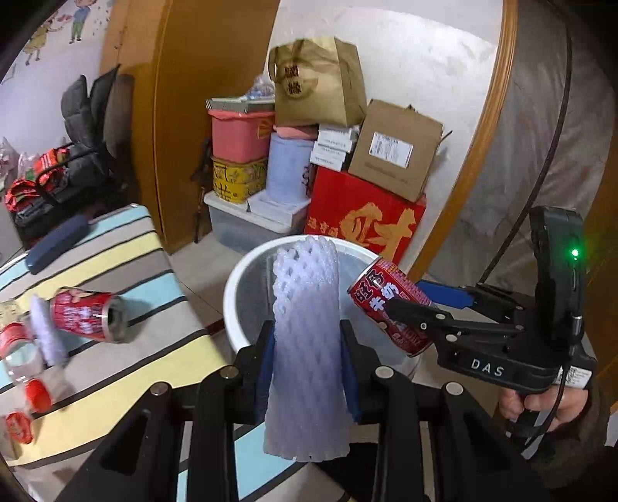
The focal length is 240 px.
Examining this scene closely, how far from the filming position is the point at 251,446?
146 millimetres

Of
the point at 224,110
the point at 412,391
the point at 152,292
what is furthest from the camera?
the point at 224,110

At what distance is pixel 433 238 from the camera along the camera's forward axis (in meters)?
0.85

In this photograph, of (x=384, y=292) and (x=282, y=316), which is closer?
(x=282, y=316)

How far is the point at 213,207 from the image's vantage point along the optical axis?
93.5 cm

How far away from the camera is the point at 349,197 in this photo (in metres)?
0.77

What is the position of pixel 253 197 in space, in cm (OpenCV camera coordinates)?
(-20.1, -26.9, 88.7)

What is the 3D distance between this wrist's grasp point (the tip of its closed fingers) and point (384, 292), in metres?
0.08

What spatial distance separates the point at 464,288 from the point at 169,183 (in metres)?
0.94

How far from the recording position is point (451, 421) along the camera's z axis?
0.163 feet

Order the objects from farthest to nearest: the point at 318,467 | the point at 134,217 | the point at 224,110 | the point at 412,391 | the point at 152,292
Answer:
1. the point at 224,110
2. the point at 134,217
3. the point at 152,292
4. the point at 318,467
5. the point at 412,391

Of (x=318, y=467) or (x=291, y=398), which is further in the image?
(x=318, y=467)

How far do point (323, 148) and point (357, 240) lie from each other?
1.165ft

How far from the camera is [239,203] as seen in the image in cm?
90.3

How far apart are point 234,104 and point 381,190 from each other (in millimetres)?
574

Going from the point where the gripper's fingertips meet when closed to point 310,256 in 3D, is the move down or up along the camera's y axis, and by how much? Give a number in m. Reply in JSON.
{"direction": "up", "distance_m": 0.040}

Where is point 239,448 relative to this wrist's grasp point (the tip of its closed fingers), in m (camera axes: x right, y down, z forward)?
(-0.052, 0.110, 0.012)

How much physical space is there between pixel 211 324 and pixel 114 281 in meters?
0.59

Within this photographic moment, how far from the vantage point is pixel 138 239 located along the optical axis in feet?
0.96

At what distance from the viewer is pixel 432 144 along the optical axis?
53.6 centimetres

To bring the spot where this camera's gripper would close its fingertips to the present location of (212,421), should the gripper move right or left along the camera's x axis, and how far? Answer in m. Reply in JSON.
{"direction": "left", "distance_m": 0.026}

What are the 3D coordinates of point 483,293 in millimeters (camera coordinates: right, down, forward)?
(154, 23, 163)

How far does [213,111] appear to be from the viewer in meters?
0.68

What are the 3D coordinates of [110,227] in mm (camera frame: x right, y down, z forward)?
(-330, -66, 297)

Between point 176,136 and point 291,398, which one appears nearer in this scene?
point 291,398

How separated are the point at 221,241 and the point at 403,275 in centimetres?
100.5

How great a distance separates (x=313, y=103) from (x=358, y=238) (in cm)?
49.9
